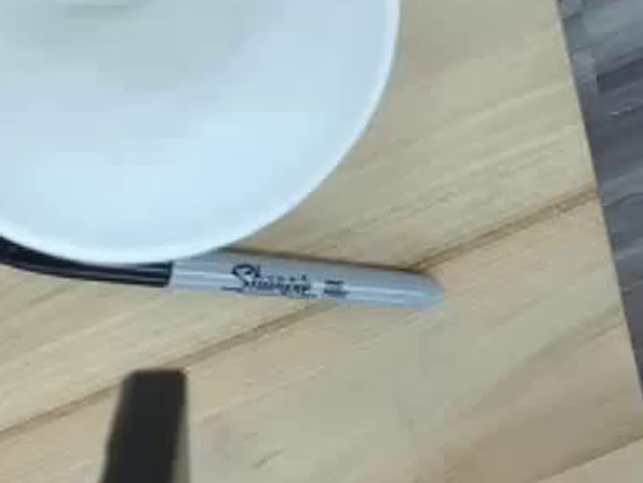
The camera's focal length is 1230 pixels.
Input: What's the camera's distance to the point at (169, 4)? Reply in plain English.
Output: In this image, the depth of the point at (169, 4) is roughly 0.299 m.
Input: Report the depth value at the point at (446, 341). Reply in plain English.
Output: The point at (446, 341) lies at roughly 0.395 m from the camera.
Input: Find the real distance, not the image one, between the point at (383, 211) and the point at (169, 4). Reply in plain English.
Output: As the crow flies, the point at (383, 211) to the point at (169, 4) is 0.098 m.
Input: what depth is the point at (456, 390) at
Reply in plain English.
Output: The estimated depth of the point at (456, 390) from the camera is 0.407 m.
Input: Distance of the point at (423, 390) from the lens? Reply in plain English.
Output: From where the picture was taken, the point at (423, 390) is about 0.404 m away.
